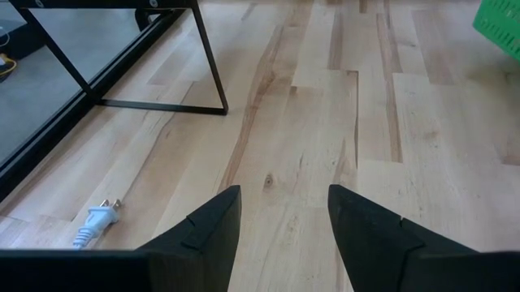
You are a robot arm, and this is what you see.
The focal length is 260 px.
Question: Compute the lateral displacement of the white plug near [103, 215] from the center of the fingertips.
Options: 153 millimetres to the left | 153 millimetres to the right
Answer: 153 millimetres to the left

Question: In 3D, how far are the fingertips from the green tray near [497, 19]?
Options: 648 millimetres | 386 millimetres
Answer: 386 millimetres

Question: Where does the white plug near [103, 215] lie vertically with respect to the gripper's line of approach, according to the wrist camera?
Options: 81 millimetres down | 81 millimetres up
Answer: 81 millimetres down

